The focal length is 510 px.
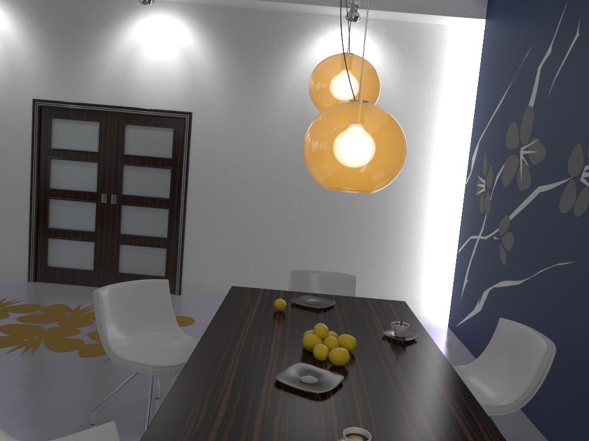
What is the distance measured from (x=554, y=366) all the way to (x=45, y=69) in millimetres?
5578

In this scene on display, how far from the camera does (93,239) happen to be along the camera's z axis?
19.0 feet

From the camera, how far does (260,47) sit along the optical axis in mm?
5492

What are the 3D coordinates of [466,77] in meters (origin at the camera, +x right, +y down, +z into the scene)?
(1.85, -1.54, 5.48)

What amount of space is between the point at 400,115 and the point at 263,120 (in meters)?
1.49

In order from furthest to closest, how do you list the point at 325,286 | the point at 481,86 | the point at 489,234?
1. the point at 481,86
2. the point at 489,234
3. the point at 325,286

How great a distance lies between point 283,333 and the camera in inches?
97.2

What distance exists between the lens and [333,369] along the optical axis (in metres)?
2.09

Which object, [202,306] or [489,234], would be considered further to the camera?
[202,306]

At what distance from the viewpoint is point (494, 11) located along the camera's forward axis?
16.1 feet

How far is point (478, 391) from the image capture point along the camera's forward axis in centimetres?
277

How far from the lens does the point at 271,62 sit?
217 inches

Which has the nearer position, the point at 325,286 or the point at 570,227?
the point at 570,227

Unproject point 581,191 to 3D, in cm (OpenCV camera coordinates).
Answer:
(174, -18, 310)

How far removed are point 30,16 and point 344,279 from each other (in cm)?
449

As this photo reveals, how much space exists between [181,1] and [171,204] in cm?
218

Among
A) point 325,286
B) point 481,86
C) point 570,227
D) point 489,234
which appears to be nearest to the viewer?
point 570,227

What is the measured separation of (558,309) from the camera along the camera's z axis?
3.24m

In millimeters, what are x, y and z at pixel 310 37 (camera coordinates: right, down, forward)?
(170, -1971, 5469)

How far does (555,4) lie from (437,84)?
1.88 metres

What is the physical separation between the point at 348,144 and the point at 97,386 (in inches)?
108

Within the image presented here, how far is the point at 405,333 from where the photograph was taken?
254cm
